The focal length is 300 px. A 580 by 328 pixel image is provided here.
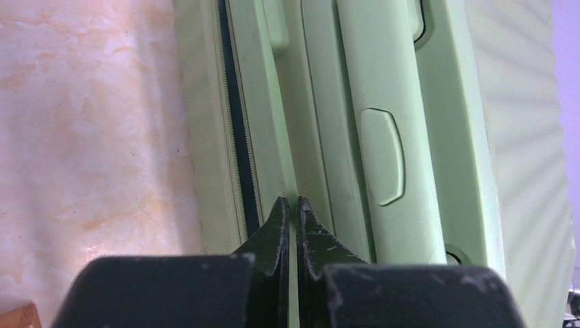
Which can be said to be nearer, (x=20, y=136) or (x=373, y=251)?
(x=373, y=251)

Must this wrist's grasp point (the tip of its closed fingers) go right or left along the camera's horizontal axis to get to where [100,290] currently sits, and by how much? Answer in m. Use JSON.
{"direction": "left", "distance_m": 0.021}

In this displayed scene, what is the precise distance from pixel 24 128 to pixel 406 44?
28.2cm

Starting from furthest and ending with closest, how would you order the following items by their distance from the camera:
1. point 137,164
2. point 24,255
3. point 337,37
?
point 137,164, point 24,255, point 337,37

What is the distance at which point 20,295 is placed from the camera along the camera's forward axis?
22.4cm

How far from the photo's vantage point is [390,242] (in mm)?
131

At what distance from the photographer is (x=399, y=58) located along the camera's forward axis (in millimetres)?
127

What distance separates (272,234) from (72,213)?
0.782 feet

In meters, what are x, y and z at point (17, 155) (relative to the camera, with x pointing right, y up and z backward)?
(-0.216, 0.007, -0.227)

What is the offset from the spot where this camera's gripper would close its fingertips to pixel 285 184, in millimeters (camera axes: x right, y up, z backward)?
(-4, 10, 11)

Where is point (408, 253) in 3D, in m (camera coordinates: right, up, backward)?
(0.049, -0.039, -0.128)

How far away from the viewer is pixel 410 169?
0.13m

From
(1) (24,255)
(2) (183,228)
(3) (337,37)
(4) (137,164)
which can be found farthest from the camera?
(2) (183,228)

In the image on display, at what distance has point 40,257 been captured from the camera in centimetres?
23.3

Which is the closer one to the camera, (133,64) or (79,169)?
(79,169)

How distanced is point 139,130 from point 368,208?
0.24 m

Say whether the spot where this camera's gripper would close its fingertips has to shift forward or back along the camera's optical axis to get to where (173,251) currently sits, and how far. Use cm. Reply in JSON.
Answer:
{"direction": "forward", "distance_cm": 14.9}

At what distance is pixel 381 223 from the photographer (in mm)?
133

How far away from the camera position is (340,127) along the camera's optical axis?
5.60 inches

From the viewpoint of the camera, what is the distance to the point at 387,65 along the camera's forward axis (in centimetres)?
12.8

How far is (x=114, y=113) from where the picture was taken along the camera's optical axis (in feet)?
0.89

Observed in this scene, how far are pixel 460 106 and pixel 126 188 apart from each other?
27.6 cm

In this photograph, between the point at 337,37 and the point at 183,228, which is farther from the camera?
the point at 183,228

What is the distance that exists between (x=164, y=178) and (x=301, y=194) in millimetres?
191

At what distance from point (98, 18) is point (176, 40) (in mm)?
70

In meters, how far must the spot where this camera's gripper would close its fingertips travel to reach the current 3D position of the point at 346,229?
0.03

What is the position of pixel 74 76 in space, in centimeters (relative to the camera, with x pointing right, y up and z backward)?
(-19.0, 7.5, -25.2)
